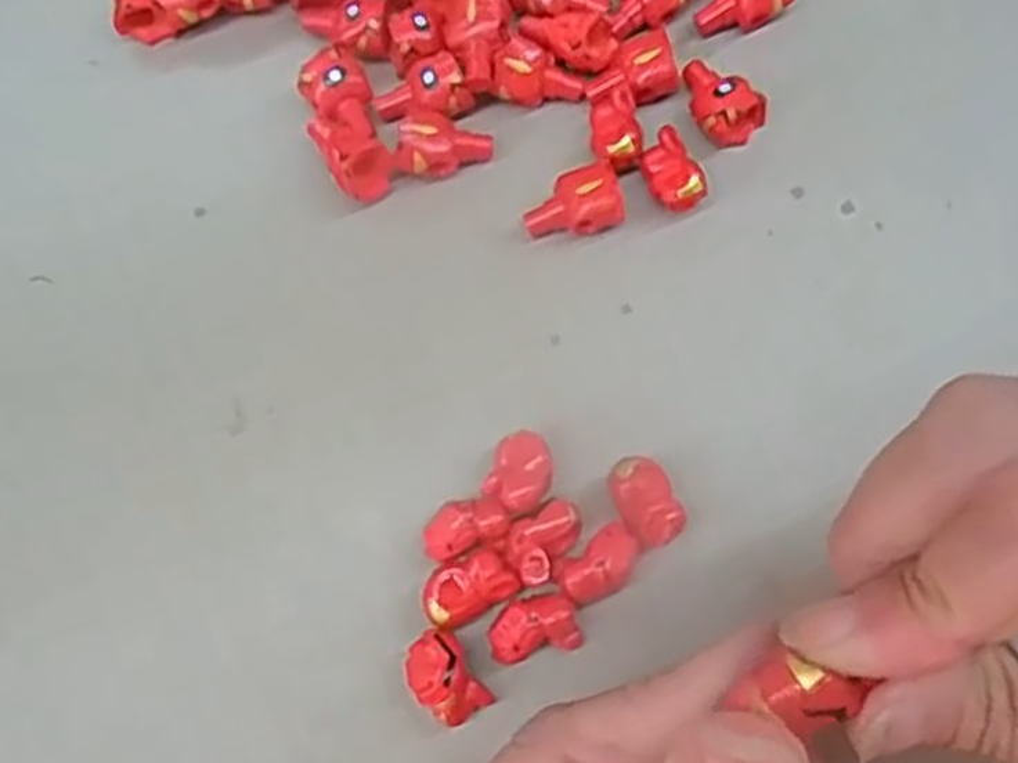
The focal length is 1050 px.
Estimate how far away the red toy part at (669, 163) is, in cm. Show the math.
Opposite edges: (658, 131), (703, 199)
True size: about 2.1 cm
Size in pixels = sqrt((703 - 658)^2 + (199 - 131)^2) = 82 px
Depth = focal length * true size / size in pixels = 1050 * 2.1 / 82 = 26.9 cm
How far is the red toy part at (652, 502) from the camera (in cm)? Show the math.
Opposite edges: (624, 457), (666, 542)
True size: about 2.2 cm
Size in pixels = sqrt((666 - 624)^2 + (542 - 457)^2) = 95 px
Depth = focal length * true size / size in pixels = 1050 * 2.2 / 95 = 24.3 cm
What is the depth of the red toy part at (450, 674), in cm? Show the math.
Opposite edges: (416, 639), (468, 719)
True size: about 2.1 cm
Size in pixels = sqrt((468 - 416)^2 + (719 - 639)^2) = 95 px
Depth = focal length * true size / size in pixels = 1050 * 2.1 / 95 = 23.2 cm
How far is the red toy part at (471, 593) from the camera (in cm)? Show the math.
Opposite edges: (425, 611), (509, 565)
True size: about 2.2 cm
Size in pixels = sqrt((509 - 425)^2 + (611 - 565)^2) = 96 px
Depth = focal length * true size / size in pixels = 1050 * 2.2 / 96 = 24.1 cm
